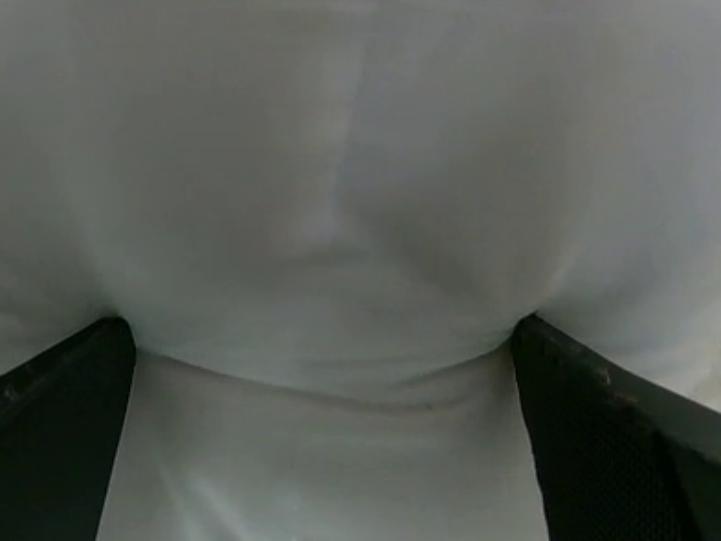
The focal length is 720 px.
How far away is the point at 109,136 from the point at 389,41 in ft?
0.177

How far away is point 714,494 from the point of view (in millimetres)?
76

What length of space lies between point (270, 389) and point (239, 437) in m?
0.014

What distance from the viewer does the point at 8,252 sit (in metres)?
0.141

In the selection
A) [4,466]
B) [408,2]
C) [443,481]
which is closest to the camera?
[4,466]

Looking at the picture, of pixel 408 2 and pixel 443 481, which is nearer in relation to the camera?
pixel 408 2

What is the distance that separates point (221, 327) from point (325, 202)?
0.035 m

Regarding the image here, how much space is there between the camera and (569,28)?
0.414ft

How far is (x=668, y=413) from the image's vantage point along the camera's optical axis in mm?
97

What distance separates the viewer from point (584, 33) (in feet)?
0.416

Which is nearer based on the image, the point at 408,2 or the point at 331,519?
the point at 408,2

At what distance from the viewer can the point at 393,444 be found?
0.519 feet

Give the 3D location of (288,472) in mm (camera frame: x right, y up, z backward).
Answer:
(-16, -45, -160)

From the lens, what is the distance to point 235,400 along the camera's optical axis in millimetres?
154

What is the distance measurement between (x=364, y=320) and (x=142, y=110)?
0.058 metres

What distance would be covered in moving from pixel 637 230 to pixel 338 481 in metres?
0.082

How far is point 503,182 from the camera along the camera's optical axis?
0.135 m

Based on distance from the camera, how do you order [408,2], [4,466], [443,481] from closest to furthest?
[4,466], [408,2], [443,481]

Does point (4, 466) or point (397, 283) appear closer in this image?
point (4, 466)

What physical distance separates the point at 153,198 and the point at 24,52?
35 millimetres

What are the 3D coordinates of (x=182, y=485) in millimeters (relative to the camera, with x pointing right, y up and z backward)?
(-40, -48, -159)

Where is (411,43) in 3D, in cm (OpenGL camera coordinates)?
(0.9, 3.9, -12.4)

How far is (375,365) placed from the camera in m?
0.149
